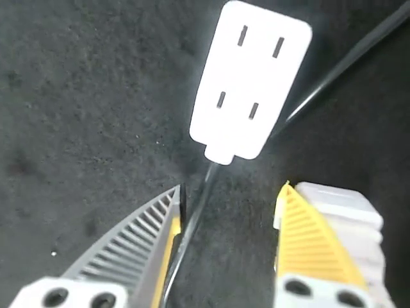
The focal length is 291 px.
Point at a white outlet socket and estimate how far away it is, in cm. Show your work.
Location: (250, 81)
Edge pixels: (202, 73), (285, 100)
Span in the image = √((285 − 202)² + (100 − 73)²) = 87 px
Real span ≈ 3.0 cm
Depth = focal length × real span / span in the image = 291 × 3.0 / 87 = 10.0 cm
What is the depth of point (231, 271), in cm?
14.8
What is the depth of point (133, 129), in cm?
13.2
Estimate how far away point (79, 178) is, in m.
0.14
